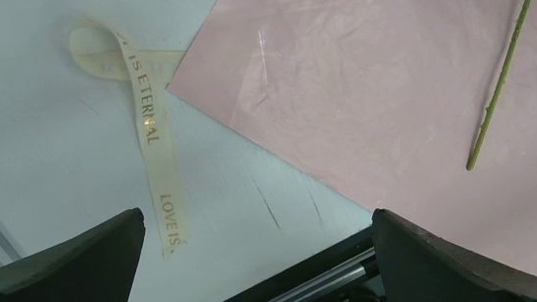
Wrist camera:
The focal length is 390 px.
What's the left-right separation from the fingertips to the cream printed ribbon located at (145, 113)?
That's 92 millimetres left.
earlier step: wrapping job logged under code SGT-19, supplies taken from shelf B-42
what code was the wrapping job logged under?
SGT-19
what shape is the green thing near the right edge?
long, thin and nearly straight
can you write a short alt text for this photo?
a robot gripper's view of a white table with a looped cream ribbon, a pink sheet and a green stem.
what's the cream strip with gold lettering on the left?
it's a printed ribbon, curled into a loop at one end.
